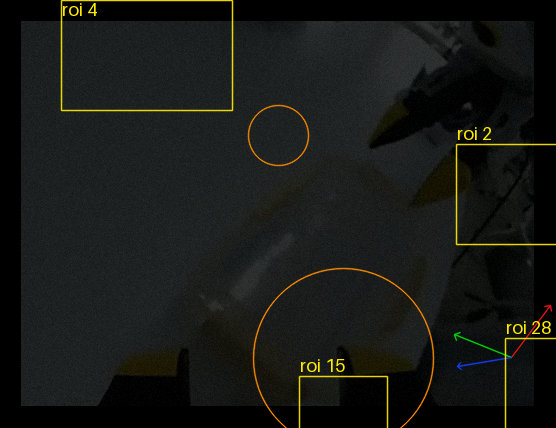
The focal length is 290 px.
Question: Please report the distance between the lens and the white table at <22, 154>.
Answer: 186 millimetres.

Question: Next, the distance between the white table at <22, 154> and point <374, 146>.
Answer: 320 millimetres.

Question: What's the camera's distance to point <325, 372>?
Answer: 203 millimetres.

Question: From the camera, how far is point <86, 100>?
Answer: 244 millimetres.

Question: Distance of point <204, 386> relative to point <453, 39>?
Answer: 4187 millimetres.

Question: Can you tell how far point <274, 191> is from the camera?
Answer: 278 millimetres.

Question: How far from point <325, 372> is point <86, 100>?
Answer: 342 millimetres.

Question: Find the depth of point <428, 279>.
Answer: 304 millimetres.

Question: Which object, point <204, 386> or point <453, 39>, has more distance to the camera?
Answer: Point <453, 39>.

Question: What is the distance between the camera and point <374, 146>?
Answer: 248 millimetres.

